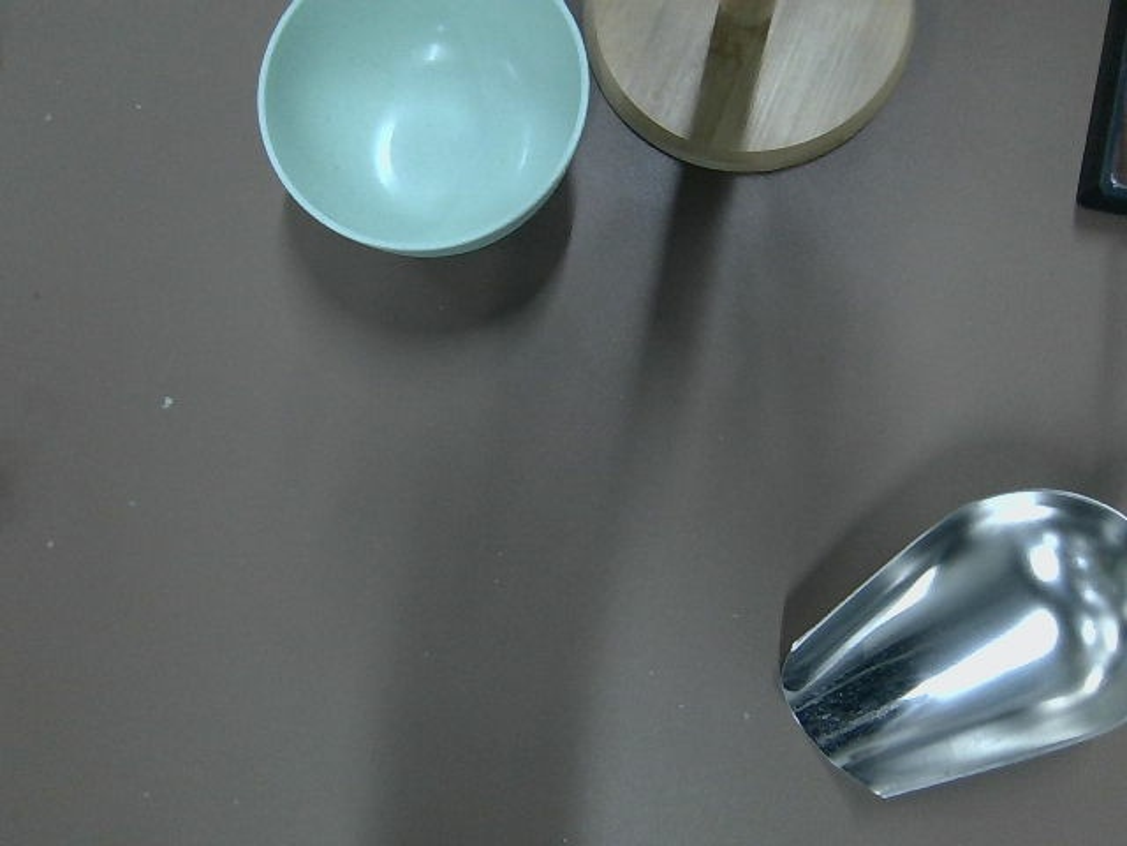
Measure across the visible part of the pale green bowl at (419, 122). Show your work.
Real span ≈ 12.9 cm
Edges: (261, 127), (581, 127)
Span in pixels = 581 − 261 = 320 px
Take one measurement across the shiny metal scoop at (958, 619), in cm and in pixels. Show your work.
Real span ≈ 9.6 cm
Edges: (933, 528), (999, 766)
Span in pixels = √((999 − 933)² + (766 − 528)²) = 247 px
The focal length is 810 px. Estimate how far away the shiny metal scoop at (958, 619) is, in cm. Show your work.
Depth = focal length × real span ÷ span in pixels = 810 × 9.6 ÷ 247 = 31.5 cm
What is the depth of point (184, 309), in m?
0.38
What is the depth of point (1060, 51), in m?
0.37
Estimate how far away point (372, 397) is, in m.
0.37
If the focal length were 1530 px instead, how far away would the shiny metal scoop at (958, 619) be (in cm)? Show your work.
Depth = focal length × real span ÷ span in pixels = 1530 × 9.6 ÷ 247 = 59.5 cm
